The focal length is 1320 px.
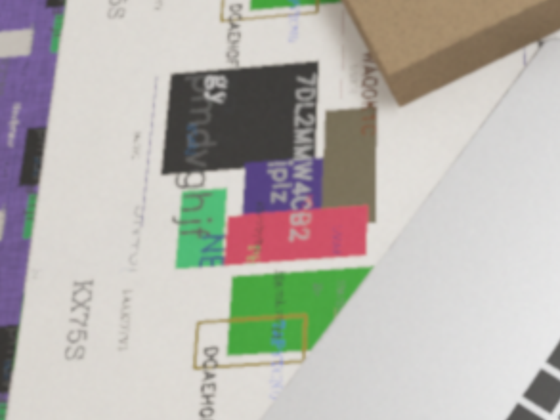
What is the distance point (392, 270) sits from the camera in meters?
0.63

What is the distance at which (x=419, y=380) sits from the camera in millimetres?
604

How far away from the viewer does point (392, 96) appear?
68.7 cm

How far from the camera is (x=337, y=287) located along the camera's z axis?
2.126 feet

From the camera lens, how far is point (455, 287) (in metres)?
0.62

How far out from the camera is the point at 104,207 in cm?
70.1
